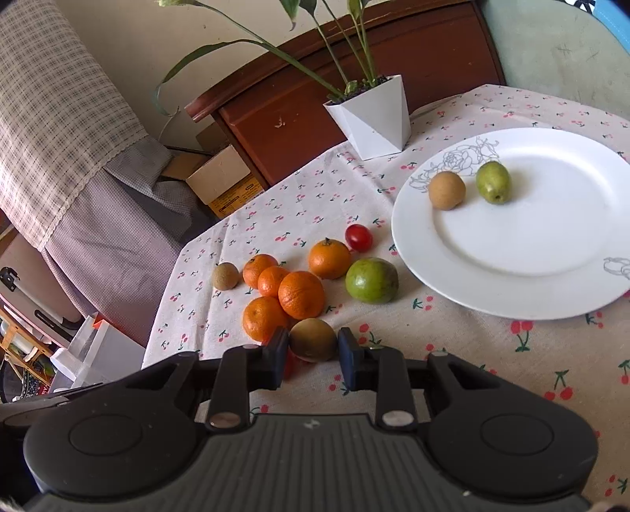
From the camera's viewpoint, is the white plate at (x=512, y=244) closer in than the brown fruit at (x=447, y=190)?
Yep.
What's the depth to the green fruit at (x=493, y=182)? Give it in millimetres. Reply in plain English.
Along the camera's viewing axis, the green fruit at (x=493, y=182) is 164 millimetres out.
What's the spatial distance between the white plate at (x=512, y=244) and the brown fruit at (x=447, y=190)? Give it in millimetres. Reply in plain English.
The segment joining the white plate at (x=512, y=244) and the brown fruit at (x=447, y=190) has a length of 61 millimetres.
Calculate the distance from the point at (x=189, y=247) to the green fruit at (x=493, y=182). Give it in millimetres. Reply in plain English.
The distance from the point at (x=189, y=247) to the green fruit at (x=493, y=182) is 412 millimetres.
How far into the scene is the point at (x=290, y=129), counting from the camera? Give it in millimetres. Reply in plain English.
The depth of the point at (x=290, y=129) is 378 millimetres.
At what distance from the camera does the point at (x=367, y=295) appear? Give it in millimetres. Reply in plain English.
Relative to the camera, the point at (x=367, y=295) sits at a depth of 169 millimetres.
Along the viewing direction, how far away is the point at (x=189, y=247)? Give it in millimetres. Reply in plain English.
The point at (x=189, y=247) lies at roughly 432 millimetres from the camera.
